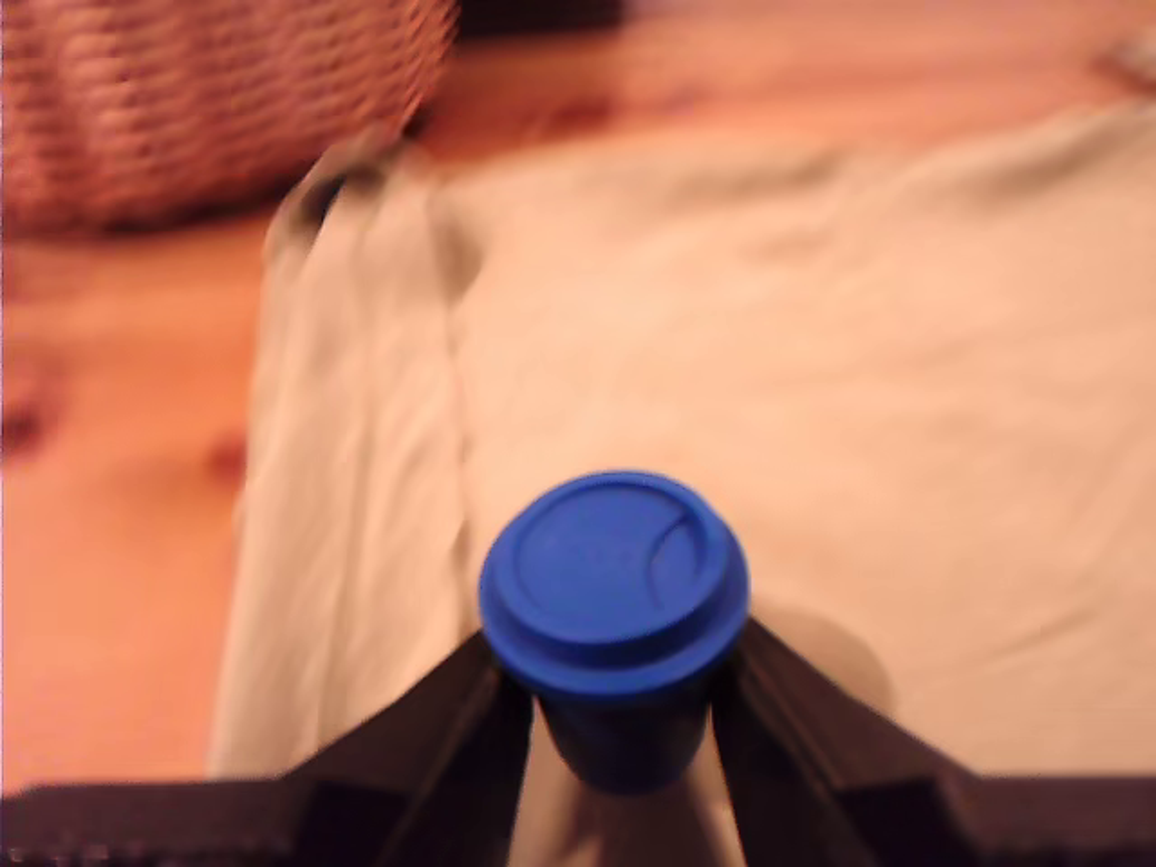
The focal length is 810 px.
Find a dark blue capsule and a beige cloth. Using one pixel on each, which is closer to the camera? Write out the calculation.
Dark blue capsule: at (615, 605), depth ≈ 9.7 cm
Beige cloth: at (795, 360), depth ≈ 21.9 cm
Compare the depths: 9.7 < 21.9
Closer to the camera: dark blue capsule
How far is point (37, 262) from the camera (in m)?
0.282
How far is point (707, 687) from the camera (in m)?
0.104
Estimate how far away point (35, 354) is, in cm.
23.9
